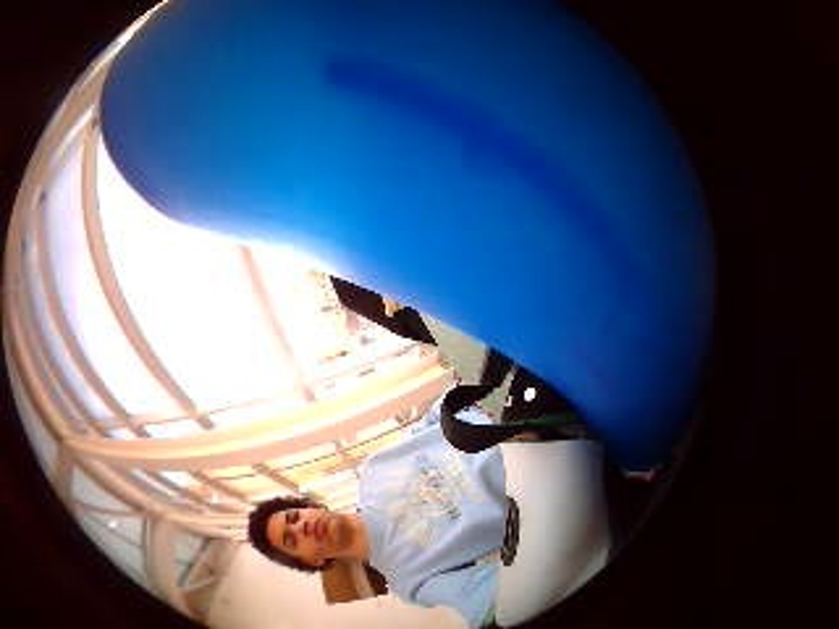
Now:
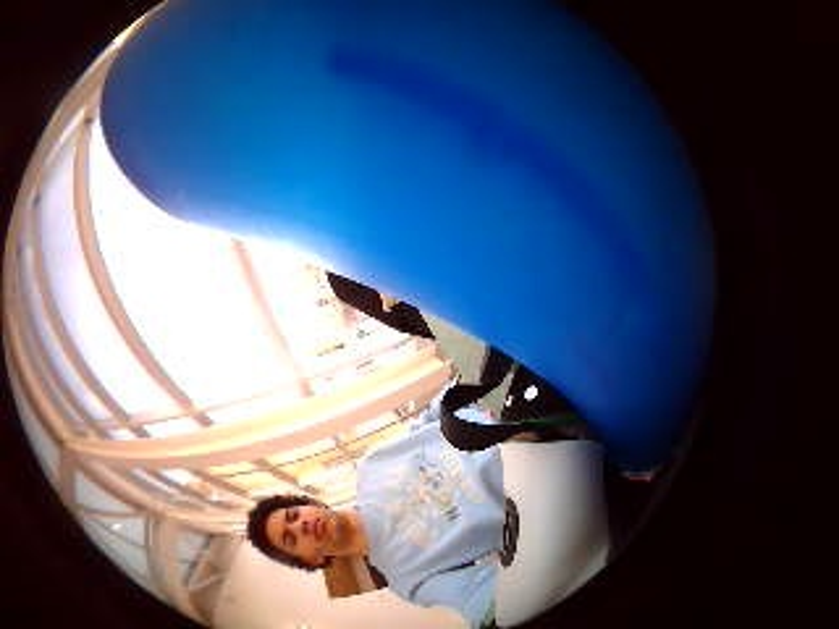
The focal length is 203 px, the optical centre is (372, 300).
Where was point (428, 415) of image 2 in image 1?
[429, 418]
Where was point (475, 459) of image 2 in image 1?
[476, 460]
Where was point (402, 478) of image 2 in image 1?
[403, 479]
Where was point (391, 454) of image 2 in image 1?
[392, 456]
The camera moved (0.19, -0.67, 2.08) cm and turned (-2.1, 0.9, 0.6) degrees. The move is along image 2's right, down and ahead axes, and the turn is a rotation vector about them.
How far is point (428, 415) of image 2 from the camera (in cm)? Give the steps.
Match in image 1: (429, 418)
Lens distortion: too large to triangulate
Depth by eye ~ 56.4 cm
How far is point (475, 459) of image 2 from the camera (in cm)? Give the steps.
Match in image 1: (476, 460)
Lens distortion: too large to triangulate
Depth by eye ~ 31.9 cm
